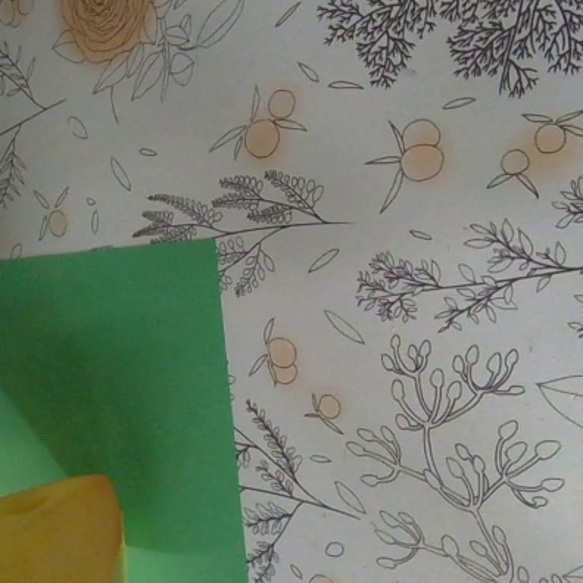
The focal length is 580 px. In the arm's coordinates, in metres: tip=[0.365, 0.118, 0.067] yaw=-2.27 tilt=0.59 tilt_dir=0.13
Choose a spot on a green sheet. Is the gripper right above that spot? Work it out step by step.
Green sheet: at (43, 370)
Spot straight below the gripper: (468, 415)
Offset right in the picture ≈ -0.159 m
Offset up in the picture ≈ 0.000 m
Picture right, in the arm's axes = (cos(yaw), sin(yaw)) = (cos(-2.27), sin(-2.27)) = (-0.644, -0.765)
Picture up, in the arm's axes = (-sin(yaw), cos(yaw)) = (0.765, -0.644)
Move = offset right * picture right + offset up * picture up = -0.159 * (-0.644, -0.765) + 0.000 * (0.765, -0.644) = (0.102, 0.122) m
New position = tip + move = (0.365, 0.118) + (0.102, 0.122) = (0.467, 0.240) m
Length of the move = sqrt(0.102^2 + 0.122^2) = 0.159 m
Lined up (within 0.02 m)? 0.159 >= 0.02, so no
